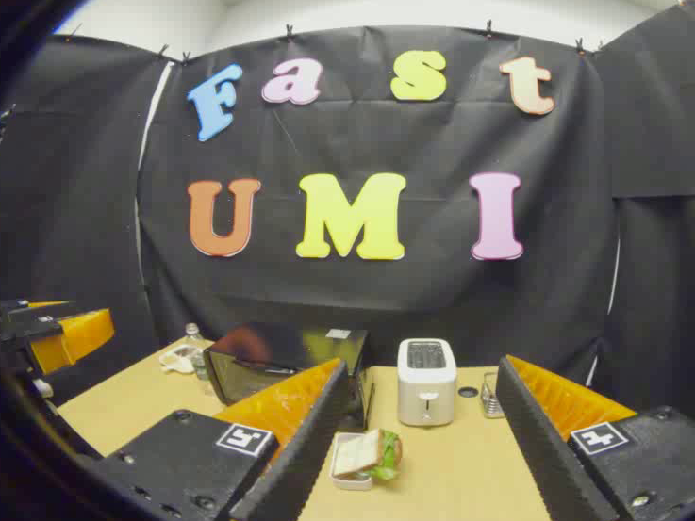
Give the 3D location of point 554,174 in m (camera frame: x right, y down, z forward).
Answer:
(0.682, -0.331, 0.801)

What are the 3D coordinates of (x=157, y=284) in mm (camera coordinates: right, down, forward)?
(-886, 130, 1178)

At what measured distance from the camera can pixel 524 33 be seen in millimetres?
734

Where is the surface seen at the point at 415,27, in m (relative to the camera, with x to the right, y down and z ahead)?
(0.197, -1.044, 0.827)

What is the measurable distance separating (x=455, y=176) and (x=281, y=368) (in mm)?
810

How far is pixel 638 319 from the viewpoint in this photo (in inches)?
23.42

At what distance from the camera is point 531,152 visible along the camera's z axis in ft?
2.627

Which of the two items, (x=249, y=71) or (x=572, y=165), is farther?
(x=249, y=71)

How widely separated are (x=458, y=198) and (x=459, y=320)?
460mm

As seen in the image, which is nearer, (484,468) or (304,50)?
(484,468)

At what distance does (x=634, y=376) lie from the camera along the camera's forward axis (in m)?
0.564

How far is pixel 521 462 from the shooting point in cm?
39.7

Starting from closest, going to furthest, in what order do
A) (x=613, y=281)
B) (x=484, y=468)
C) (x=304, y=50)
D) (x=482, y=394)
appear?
1. (x=484, y=468)
2. (x=482, y=394)
3. (x=613, y=281)
4. (x=304, y=50)

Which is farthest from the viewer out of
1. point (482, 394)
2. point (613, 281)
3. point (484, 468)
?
point (613, 281)

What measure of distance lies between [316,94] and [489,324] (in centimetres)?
110.8

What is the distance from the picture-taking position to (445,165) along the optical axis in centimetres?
90.1

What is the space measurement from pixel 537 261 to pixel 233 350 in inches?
37.24

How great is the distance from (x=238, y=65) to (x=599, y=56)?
1.526m

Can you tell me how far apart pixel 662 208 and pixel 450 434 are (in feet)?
3.006

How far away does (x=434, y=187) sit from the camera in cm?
92.0

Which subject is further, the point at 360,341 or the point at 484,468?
the point at 360,341

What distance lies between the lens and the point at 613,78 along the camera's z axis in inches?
22.21

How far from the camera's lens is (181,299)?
3.864 ft
